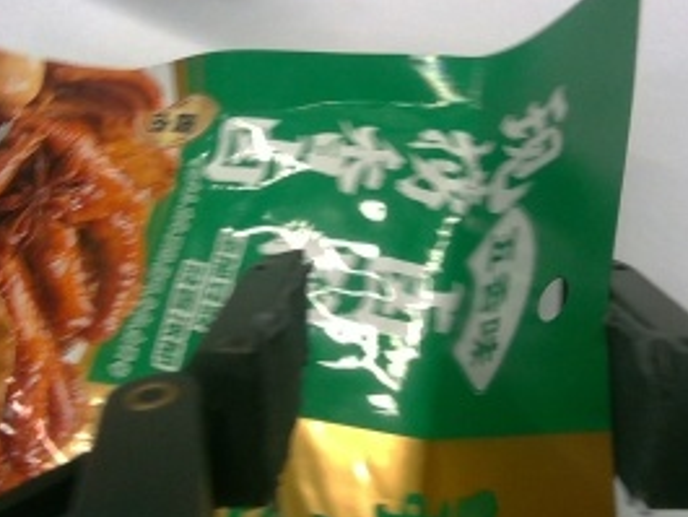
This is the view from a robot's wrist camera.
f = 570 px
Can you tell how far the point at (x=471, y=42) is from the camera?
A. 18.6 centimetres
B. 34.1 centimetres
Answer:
A
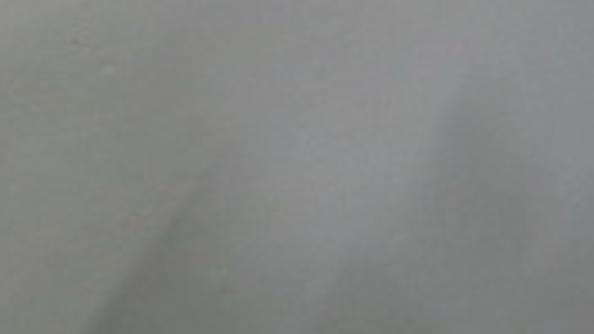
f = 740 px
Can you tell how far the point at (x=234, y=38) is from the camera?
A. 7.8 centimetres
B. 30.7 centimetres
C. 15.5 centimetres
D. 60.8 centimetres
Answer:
C
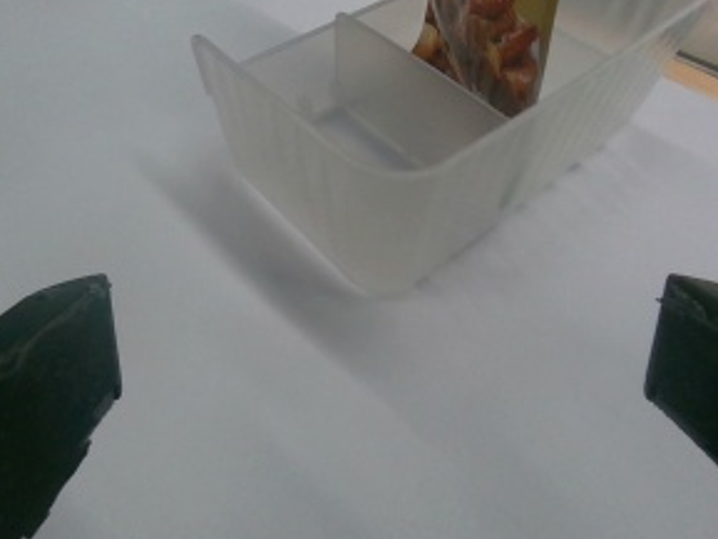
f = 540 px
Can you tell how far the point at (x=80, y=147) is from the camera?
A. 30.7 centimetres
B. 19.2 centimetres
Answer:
A
